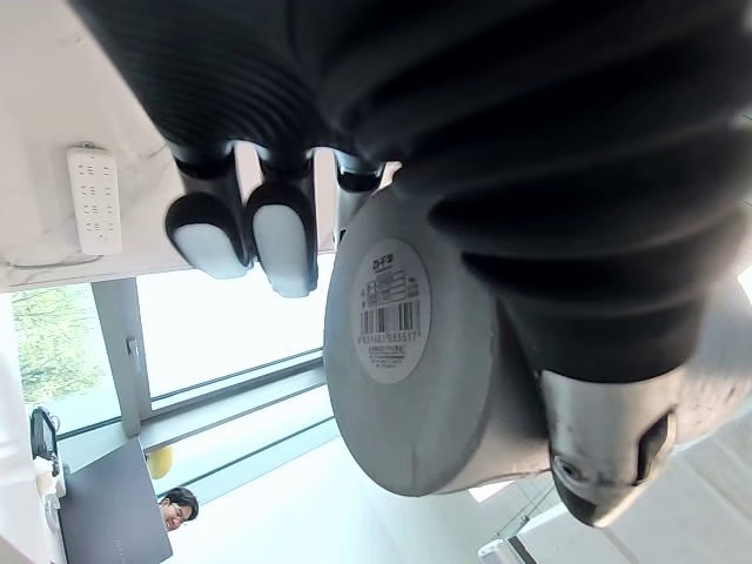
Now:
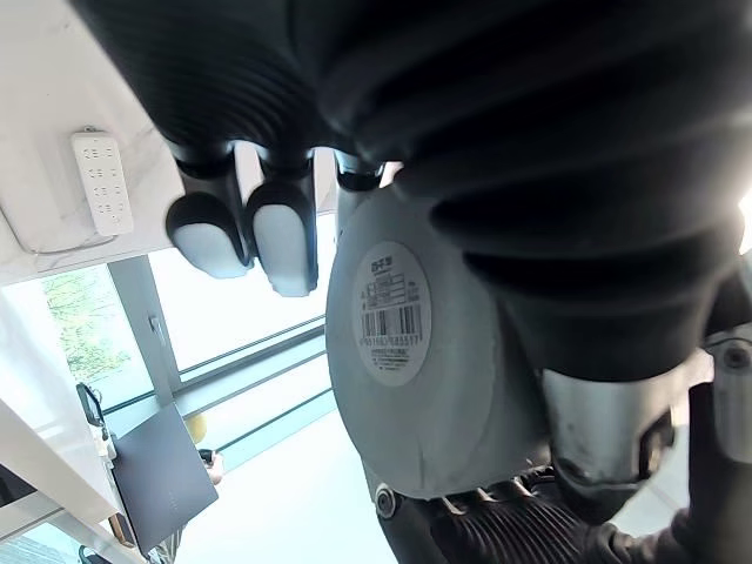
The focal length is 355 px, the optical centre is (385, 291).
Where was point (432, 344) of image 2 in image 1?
moved
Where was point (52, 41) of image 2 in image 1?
[60, 53]
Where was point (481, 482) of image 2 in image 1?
moved
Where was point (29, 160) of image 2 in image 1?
[18, 170]
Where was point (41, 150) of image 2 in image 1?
[33, 162]
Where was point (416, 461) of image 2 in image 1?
moved
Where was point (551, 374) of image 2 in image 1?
on the gripper
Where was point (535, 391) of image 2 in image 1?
on the gripper
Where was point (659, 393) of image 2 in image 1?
on the gripper
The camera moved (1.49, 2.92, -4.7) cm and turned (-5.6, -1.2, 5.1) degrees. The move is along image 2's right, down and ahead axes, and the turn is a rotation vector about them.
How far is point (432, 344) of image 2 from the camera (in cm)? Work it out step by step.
Match in image 1: it moved, so can't triangulate
Depth ≈ 9.3 cm
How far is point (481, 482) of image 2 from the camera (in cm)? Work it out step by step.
Match in image 1: it moved, so can't triangulate
Depth ≈ 8.7 cm
